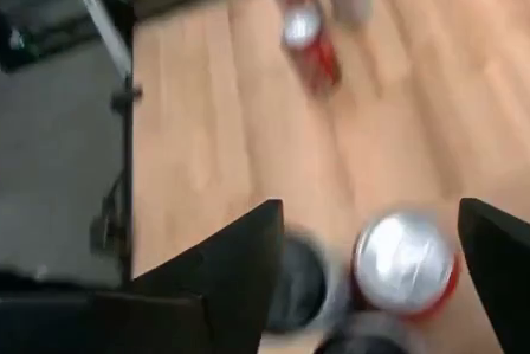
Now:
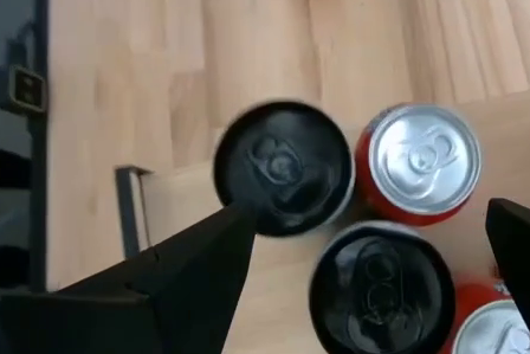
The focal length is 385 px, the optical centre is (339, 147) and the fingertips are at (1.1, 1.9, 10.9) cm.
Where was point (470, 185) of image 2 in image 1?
[448, 277]
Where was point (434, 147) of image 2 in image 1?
[415, 248]
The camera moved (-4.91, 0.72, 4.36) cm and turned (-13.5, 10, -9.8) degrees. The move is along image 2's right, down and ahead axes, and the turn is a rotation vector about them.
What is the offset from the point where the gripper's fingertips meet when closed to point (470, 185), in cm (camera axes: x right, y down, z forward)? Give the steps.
In image 1: (448, 277)
Lens distortion: small
With the camera's turn undone = (448, 277) rotated by (13.5, -10, 9.8) degrees = (360, 189)
Parallax in x = 360 - 470 = -110 px
Pixels from centre = 360 - 339 = 21 px
Depth = (focal length * move right - pixels from centre * move ahead) / parallax = (385 * (-4.91) - 21 * 4.36) / (-110) = (-1890.35 - 91.56) / (-110) = -1981.91 / (-110) = 18.0 cm
Right of the camera = (x - centre x) * depth / focal length = (470 - 339) * 18.0 / 385 = 6.1 cm
Down from the camera = (y - centre y) * depth / focal length = (185 - 147) * 18.0 / 385 = 1.8 cm
From the fingertips = (right, down, depth) - fingertips = (6.1, 1.8, 18.0) - (1.1, 1.9, 10.9) = (5.0, -0.1, 7.1) cm
Between the fingers? no
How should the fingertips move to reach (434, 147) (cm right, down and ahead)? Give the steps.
In image 1: (415, 248)
Lens distortion: small
With the camera's turn undone = (415, 248) rotated by (13.5, -10, 9.8) degrees = (336, 160)
Parallax in x = 336 - 434 = -98 px
Pixels from centre = 336 - 339 = -3 px
Depth = (focal length * move right - pixels from centre * move ahead) / parallax = (385 * (-4.91) - (-3) * 4.36) / (-98) = (-1890.35 - (-13.08)) / (-98) = -1877.27 / (-98) = 19.2 cm
Right of the camera = (x - centre x) * depth / focal length = (434 - 339) * 19.2 / 385 = 4.7 cm
Down from the camera = (y - centre y) * depth / focal length = (147 - 147) * 19.2 / 385 = 0.0 cm
From the fingertips = (right, down, depth) - fingertips = (4.7, 0.0, 19.2) - (1.1, 1.9, 10.9) = (3.6, -1.9, 8.3) cm
Between the fingers? no
